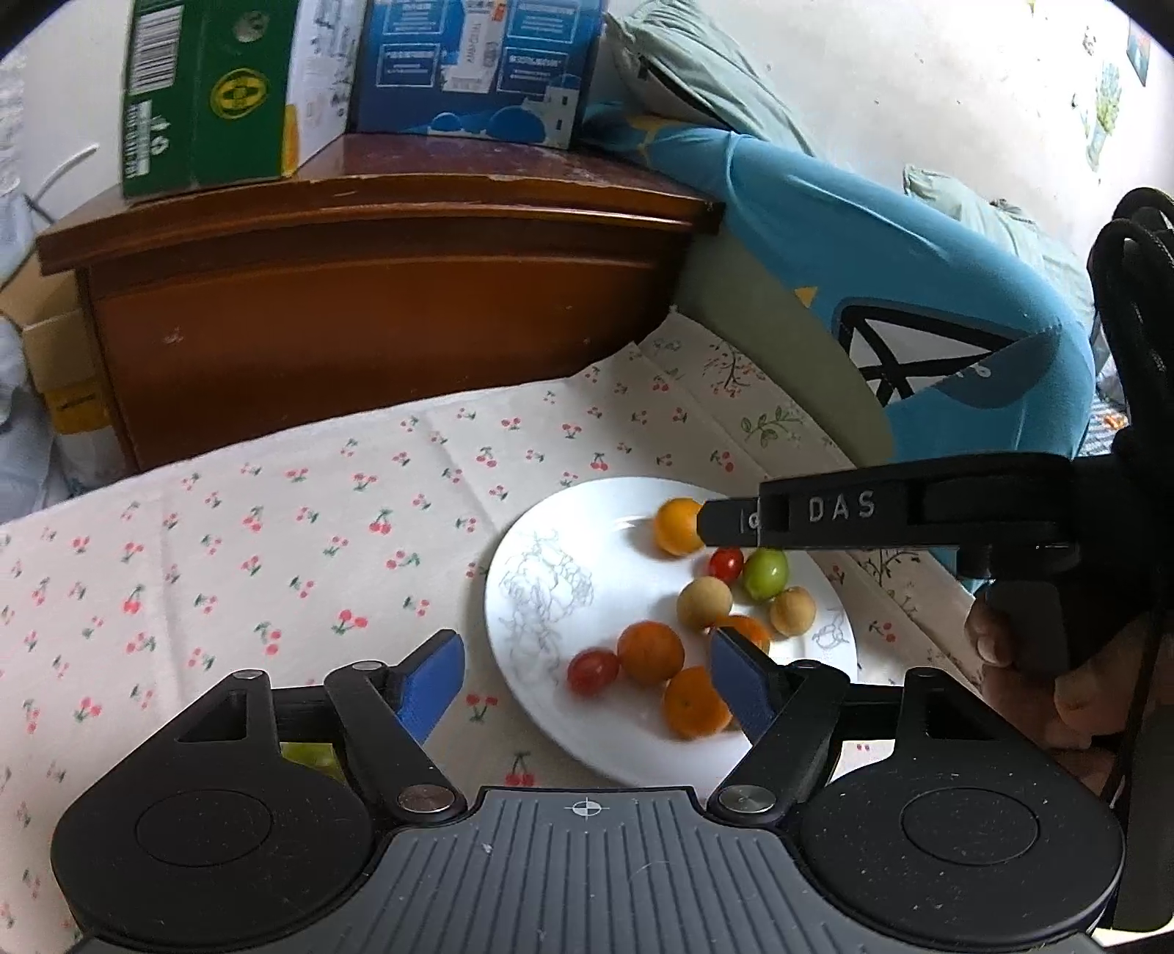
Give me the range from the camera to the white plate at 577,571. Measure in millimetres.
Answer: 299 millimetres
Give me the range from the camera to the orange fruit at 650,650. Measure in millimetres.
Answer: 243 millimetres
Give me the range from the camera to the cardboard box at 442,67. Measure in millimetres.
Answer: 404 millimetres
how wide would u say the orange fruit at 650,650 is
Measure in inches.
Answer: 1.2 inches
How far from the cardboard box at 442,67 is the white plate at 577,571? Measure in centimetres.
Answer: 50.7 centimetres
